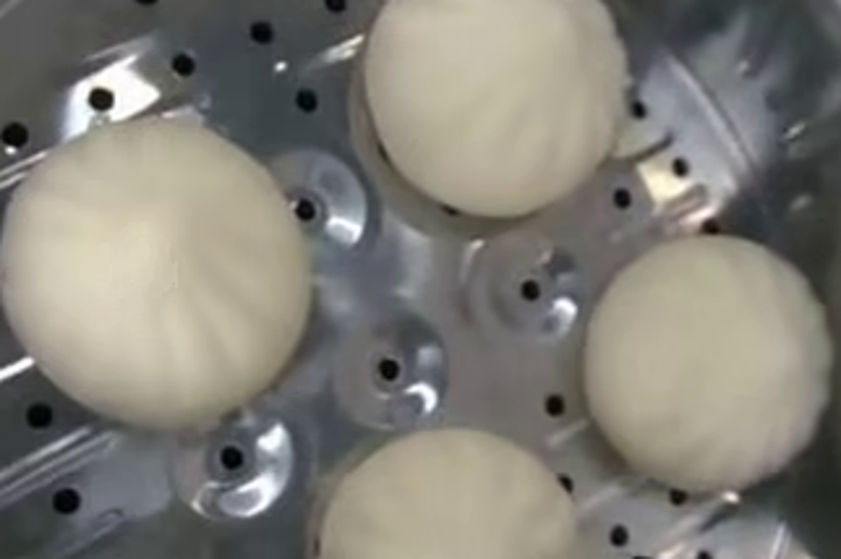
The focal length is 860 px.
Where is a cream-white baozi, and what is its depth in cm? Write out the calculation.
Location: (494, 56)
Edge pixels: (379, 138), (613, 21)
Apparent size = sqrt((613 - 379)^2 + (138 - 21)^2) = 262 px
Actual size: about 7.2 cm
Distance = focal length * actual size / apparent size = 860 * 7.2 / 262 = 23.6 cm
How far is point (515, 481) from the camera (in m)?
0.240
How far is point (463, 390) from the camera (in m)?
0.255
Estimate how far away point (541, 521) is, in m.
0.245
